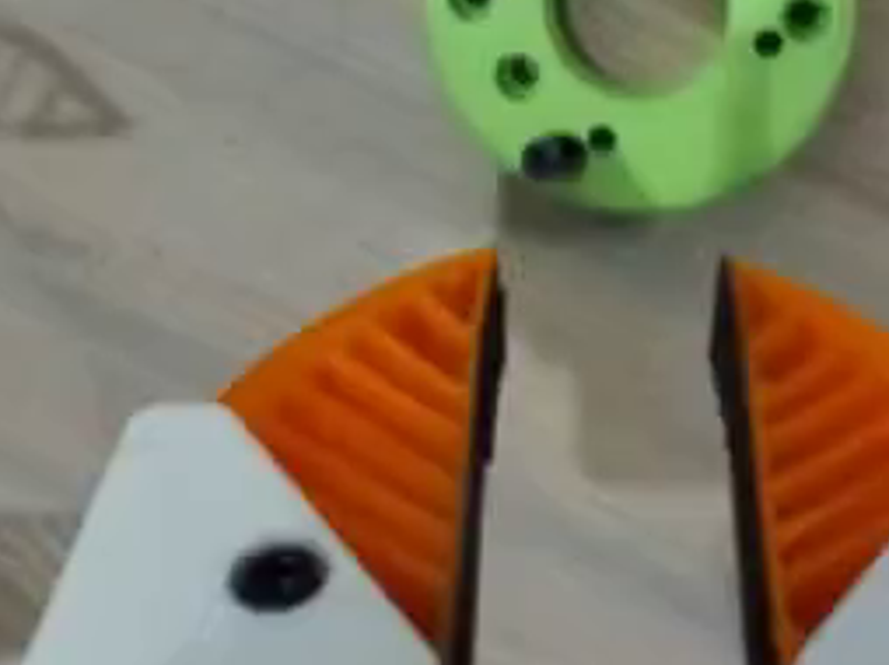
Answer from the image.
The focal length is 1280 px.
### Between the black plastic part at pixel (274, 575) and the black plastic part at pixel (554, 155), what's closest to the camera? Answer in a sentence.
Of the black plastic part at pixel (554, 155) and the black plastic part at pixel (274, 575), the one nearer the lens is the black plastic part at pixel (274, 575).

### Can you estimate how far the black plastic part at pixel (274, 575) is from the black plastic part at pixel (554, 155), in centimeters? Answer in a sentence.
A string stretched from the black plastic part at pixel (554, 155) to the black plastic part at pixel (274, 575) would measure 17.2 cm.

